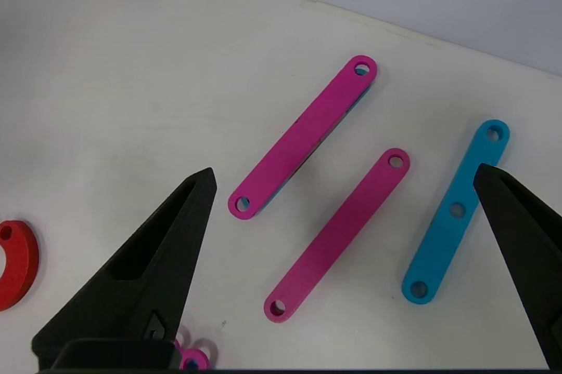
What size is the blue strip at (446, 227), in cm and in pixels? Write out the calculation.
Physical size ≈ 11.7 cm
Edge pixels: (411, 302), (498, 120)
Size in the image = √((498 − 411)² + (302 − 120)²) = 202 px
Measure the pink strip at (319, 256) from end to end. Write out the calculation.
Physical size ≈ 12.8 cm
Edge pixels: (269, 319), (404, 151)
Size in the image = √((404 − 269)² + (319 − 151)²) = 216 px
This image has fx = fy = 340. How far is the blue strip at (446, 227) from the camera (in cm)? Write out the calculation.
Depth = focal length × physical size ÷ size in the image = 340 × 11.7 ÷ 202 = 19.7 cm
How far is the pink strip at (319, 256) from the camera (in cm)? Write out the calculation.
Depth = focal length × physical size ÷ size in the image = 340 × 12.8 ÷ 216 = 20.1 cm
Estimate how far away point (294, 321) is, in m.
0.205
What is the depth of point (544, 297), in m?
0.087
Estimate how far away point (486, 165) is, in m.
0.120
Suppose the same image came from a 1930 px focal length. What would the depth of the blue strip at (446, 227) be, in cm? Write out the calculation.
Depth = focal length × physical size ÷ size in the image = 1930 × 11.7 ÷ 202 = 111.8 cm
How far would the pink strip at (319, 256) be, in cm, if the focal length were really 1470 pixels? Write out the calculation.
Depth = focal length × physical size ÷ size in the image = 1470 × 12.8 ÷ 216 = 87.1 cm
